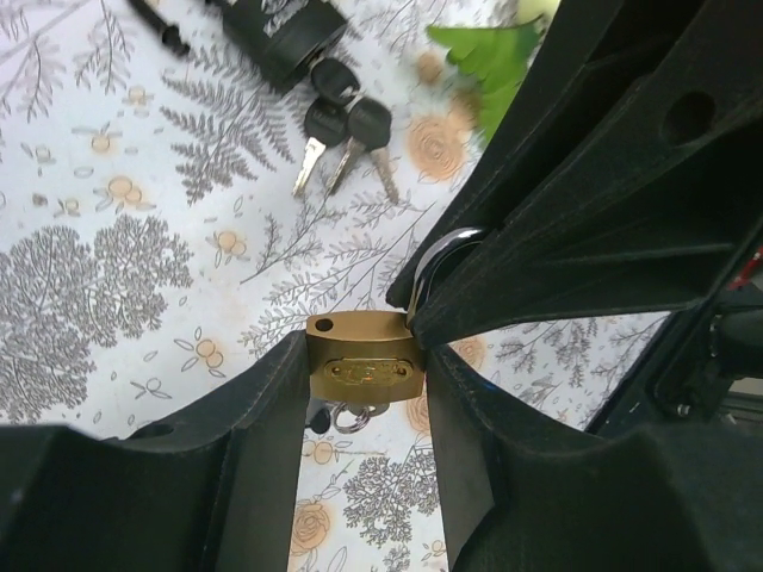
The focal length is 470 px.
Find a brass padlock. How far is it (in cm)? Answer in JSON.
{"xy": [366, 358], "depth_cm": 13.8}
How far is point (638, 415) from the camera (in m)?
0.38
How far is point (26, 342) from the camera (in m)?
0.22
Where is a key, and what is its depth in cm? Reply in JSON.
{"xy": [335, 82], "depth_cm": 27.3}
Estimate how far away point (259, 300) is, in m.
0.27
